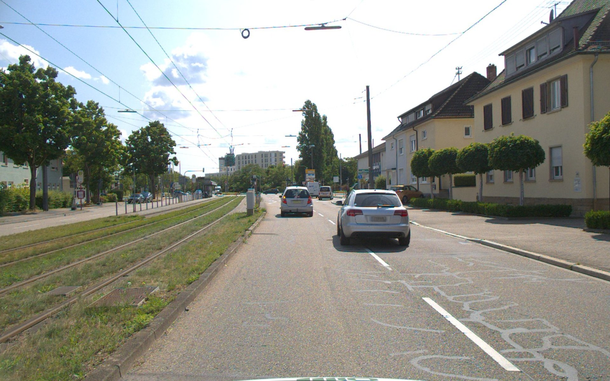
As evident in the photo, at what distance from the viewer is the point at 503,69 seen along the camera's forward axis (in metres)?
33.1

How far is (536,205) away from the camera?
2190 centimetres

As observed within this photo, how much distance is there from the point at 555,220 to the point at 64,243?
17.5m

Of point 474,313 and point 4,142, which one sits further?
point 4,142

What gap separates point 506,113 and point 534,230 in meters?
14.2

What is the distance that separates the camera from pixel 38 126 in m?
40.3

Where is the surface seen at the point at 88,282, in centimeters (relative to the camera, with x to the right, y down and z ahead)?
(-379, 155, 876)

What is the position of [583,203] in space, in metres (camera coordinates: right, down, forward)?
(11.85, 0.69, 22.25)

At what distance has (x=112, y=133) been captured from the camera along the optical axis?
66.8m

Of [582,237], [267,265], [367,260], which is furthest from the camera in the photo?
[582,237]

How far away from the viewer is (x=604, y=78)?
72.3 ft

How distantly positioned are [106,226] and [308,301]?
18607mm

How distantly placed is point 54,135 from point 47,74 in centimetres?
505

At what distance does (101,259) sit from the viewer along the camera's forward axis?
1191cm

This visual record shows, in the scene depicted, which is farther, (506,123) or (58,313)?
(506,123)

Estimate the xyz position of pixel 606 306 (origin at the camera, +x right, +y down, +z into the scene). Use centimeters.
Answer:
(388, 149, 672)

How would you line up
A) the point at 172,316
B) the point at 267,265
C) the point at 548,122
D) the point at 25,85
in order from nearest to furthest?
the point at 172,316, the point at 267,265, the point at 548,122, the point at 25,85

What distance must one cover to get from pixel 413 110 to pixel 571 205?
30692 mm

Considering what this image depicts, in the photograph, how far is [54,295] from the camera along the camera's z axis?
7.52 metres

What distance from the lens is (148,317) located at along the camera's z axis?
221 inches

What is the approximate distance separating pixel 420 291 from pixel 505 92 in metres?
24.6

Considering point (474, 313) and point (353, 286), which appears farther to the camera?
point (353, 286)

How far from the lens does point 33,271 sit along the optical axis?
1025 cm
